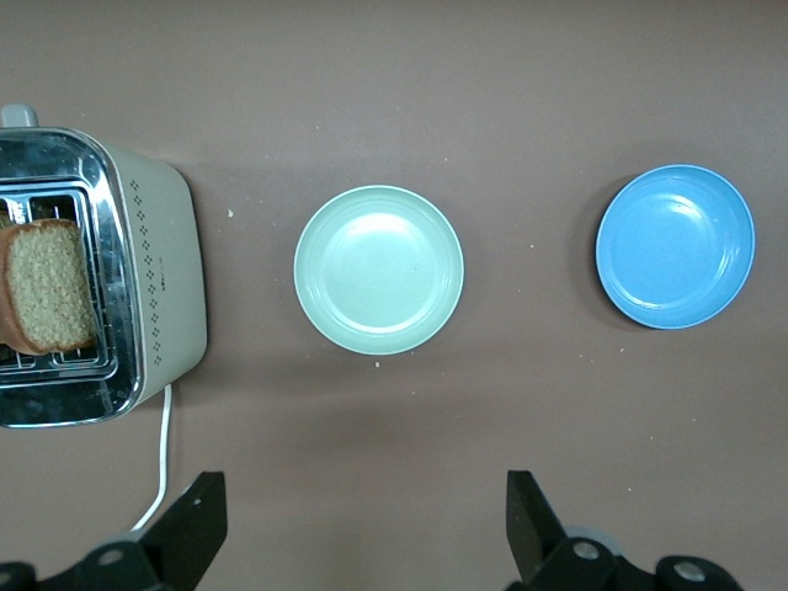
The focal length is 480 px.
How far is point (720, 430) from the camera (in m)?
0.629
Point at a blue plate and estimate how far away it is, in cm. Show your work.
Position in the image: (677, 230)
Edge pixels: (675, 165), (675, 328)
Apparent size = 328 - 165 = 163 px
Physical size ≈ 19.8 cm
Distance from the camera = focal length · physical size / apparent size = 480 · 19.8 / 163 = 58.3 cm
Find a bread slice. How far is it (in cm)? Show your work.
Position in the image: (47, 317)
Edge pixels: (48, 219), (48, 352)
Apparent size = 352 - 219 = 133 px
Physical size ≈ 10.6 cm
Distance from the camera = focal length · physical size / apparent size = 480 · 10.6 / 133 = 38.3 cm
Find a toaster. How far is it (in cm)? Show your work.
Position in the image: (127, 200)
Edge pixels: (103, 143), (103, 420)
Apparent size = 420 - 143 = 277 px
Physical size ≈ 23.4 cm
Distance from the camera = focal length · physical size / apparent size = 480 · 23.4 / 277 = 40.5 cm
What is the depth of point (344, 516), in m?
0.620
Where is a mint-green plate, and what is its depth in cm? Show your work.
Position in the image: (378, 253)
Edge pixels: (294, 270), (463, 270)
Apparent size = 463 - 294 = 169 px
Physical size ≈ 19.8 cm
Distance from the camera = focal length · physical size / apparent size = 480 · 19.8 / 169 = 56.2 cm
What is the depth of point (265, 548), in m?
0.620
